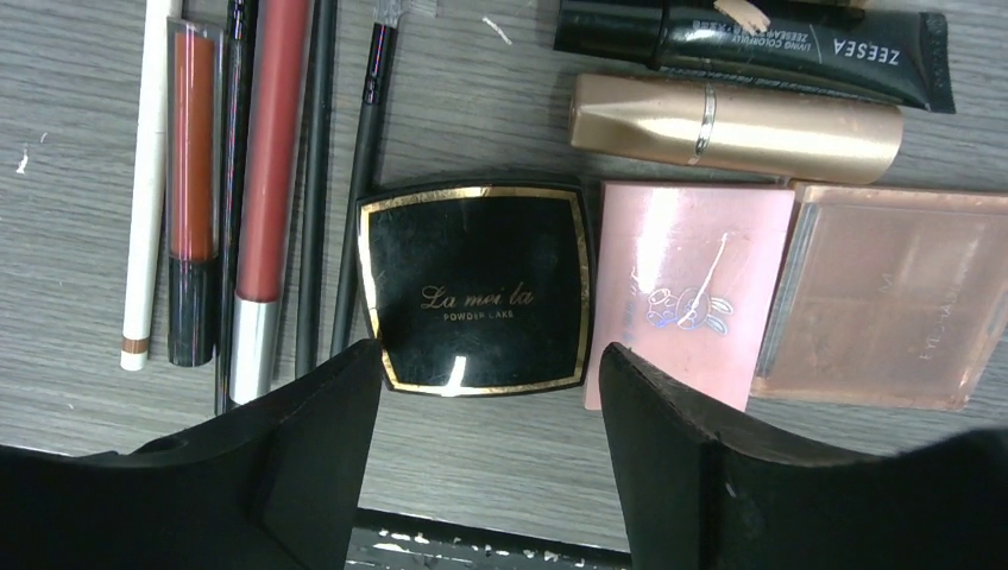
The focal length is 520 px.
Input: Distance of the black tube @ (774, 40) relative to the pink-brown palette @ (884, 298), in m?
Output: 0.085
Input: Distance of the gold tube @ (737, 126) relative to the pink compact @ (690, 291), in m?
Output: 0.047
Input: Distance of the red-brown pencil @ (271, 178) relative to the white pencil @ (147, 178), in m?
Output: 0.040
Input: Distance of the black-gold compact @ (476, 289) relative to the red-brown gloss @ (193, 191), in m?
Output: 0.087
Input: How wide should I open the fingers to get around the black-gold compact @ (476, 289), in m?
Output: 0.065
